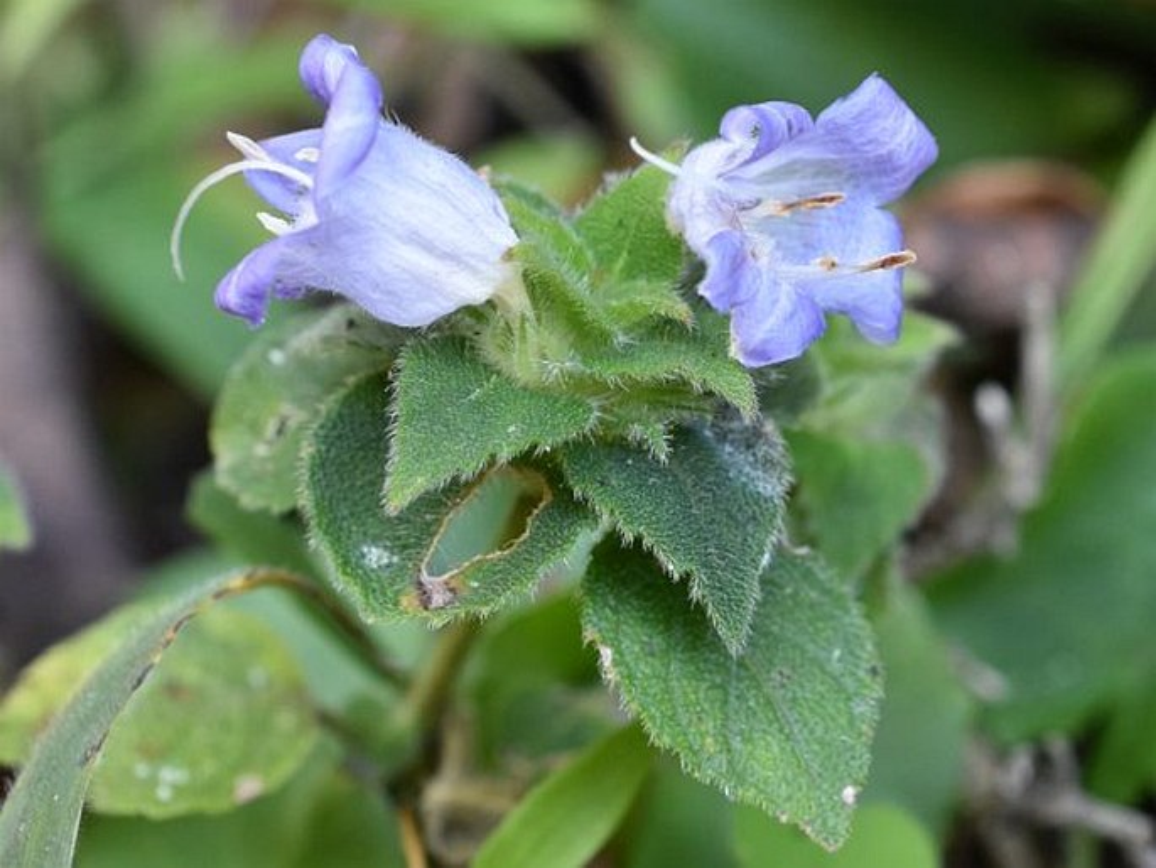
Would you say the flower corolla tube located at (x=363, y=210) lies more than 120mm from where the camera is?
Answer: yes
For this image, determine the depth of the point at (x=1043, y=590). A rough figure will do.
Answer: around 304mm
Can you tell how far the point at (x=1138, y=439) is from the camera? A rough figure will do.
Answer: around 303mm
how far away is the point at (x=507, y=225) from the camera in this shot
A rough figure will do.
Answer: around 211mm
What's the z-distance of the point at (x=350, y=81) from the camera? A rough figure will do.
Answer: around 199mm
